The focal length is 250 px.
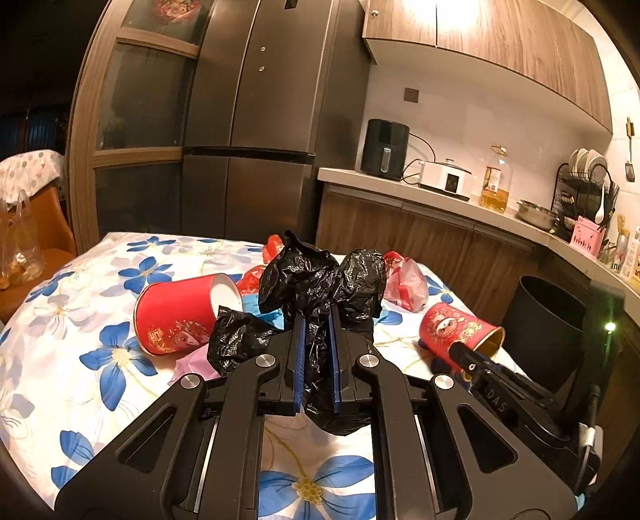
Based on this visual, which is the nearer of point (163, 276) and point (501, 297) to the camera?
point (163, 276)

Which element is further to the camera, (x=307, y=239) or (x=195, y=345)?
(x=307, y=239)

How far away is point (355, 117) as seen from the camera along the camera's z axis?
1.14 m

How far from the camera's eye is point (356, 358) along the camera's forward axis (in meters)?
0.08

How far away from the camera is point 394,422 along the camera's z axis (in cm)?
4.9

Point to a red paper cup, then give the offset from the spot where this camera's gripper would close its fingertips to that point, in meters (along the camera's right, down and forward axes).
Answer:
[180, 316], offset (-0.102, 0.011, 0.027)

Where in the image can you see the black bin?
(547, 319)

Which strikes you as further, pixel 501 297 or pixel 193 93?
pixel 193 93

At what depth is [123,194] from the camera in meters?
0.83

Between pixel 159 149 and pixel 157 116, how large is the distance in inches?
7.25

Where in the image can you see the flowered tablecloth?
(80,360)

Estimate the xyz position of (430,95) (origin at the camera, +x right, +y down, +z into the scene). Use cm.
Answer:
(65.6, -92.6, 108.5)

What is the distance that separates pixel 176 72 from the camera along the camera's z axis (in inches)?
32.83

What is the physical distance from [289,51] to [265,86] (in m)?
0.17

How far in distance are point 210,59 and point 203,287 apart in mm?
1230

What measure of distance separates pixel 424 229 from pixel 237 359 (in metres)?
0.86

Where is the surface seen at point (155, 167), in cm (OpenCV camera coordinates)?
(-79.9, -43.1, 95.7)

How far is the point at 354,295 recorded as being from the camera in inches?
4.99

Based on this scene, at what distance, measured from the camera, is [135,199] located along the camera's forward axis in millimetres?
914

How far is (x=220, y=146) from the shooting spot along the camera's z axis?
35.94 inches

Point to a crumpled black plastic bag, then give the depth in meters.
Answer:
(320, 280), 0.126 meters
